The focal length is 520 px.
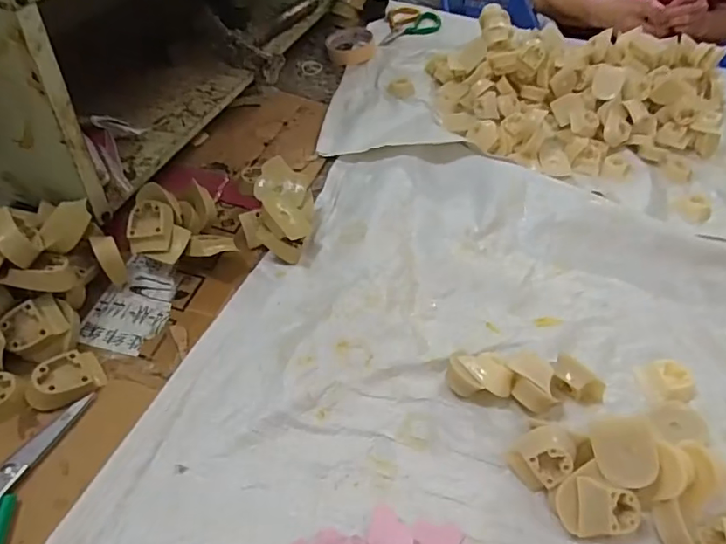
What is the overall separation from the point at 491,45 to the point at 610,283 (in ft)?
1.355

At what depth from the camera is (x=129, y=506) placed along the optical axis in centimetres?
37.6

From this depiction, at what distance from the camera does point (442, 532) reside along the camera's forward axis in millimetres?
384

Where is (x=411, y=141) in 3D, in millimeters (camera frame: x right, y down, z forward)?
(64, -171, 677)

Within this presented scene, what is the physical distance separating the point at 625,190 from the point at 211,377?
22.43 inches

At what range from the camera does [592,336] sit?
0.522 m

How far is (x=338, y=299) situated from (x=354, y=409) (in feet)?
0.359

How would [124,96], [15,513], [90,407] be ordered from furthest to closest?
[124,96] > [90,407] > [15,513]

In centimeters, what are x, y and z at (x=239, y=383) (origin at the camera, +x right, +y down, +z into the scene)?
(-10.8, 9.8, 45.5)

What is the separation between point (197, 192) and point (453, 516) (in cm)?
39.7

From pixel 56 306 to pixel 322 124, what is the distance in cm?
43.0

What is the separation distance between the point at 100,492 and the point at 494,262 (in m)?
0.427

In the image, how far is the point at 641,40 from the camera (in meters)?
0.775

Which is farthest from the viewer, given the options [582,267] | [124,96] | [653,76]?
[653,76]

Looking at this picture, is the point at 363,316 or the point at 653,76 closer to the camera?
the point at 363,316

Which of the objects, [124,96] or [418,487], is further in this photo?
[124,96]

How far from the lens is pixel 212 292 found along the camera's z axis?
519 millimetres

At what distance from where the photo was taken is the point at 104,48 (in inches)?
25.54

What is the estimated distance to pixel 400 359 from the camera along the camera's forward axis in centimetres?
47.5

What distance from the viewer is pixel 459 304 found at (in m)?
0.528

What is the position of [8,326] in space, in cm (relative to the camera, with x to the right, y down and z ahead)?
(-30.1, 4.6, 43.8)

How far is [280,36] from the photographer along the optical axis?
2.616ft

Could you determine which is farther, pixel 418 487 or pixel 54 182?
pixel 54 182
